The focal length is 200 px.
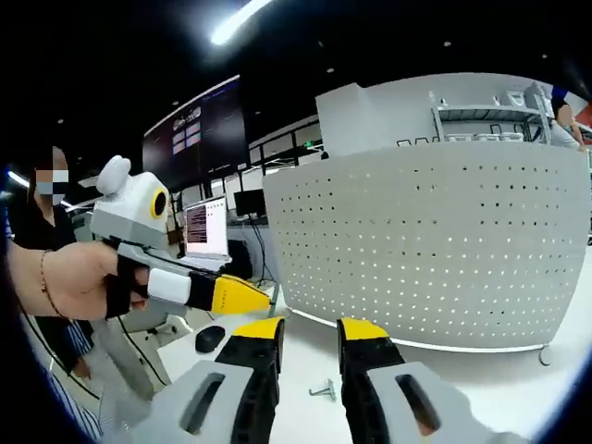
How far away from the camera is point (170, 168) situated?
615mm

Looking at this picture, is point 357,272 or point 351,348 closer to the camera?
point 351,348

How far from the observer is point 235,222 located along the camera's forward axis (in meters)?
2.862

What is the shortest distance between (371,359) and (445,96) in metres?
3.123

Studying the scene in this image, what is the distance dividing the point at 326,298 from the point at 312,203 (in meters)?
0.214

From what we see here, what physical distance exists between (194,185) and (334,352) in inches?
27.37

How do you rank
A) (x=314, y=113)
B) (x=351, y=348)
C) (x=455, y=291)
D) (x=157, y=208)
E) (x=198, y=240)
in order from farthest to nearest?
1. (x=314, y=113)
2. (x=198, y=240)
3. (x=455, y=291)
4. (x=157, y=208)
5. (x=351, y=348)

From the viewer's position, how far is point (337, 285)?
0.395 meters

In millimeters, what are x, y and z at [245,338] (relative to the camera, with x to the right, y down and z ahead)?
(-30, 53, 80)

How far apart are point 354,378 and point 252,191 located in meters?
2.955

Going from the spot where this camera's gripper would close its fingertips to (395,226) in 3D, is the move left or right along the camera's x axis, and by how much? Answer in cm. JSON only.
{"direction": "right", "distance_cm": 12.8}

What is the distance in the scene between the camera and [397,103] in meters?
2.186

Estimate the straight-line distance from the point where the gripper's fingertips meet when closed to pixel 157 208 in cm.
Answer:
16.7

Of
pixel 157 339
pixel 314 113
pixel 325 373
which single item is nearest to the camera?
pixel 325 373

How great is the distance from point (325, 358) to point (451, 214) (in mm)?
350

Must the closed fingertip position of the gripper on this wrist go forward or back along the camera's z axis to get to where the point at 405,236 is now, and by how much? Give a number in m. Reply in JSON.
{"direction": "forward", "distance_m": 0.156}

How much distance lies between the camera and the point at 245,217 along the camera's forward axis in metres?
2.947

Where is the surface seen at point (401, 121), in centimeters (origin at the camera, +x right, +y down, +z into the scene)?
(132.3, -149.9, 224.4)

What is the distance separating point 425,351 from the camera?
27.8 centimetres

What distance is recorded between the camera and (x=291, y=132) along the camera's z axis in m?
3.823

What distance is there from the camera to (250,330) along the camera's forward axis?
3.43 inches

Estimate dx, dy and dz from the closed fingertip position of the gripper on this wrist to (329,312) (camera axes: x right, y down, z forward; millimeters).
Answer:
(39, 144, 302)

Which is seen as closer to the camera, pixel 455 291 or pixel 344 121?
pixel 455 291

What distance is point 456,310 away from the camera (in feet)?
0.797

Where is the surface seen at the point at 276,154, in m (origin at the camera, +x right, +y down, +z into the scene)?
(-0.749, -1.695, 4.305)

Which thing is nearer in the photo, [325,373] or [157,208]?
[157,208]

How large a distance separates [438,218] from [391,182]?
0.302ft
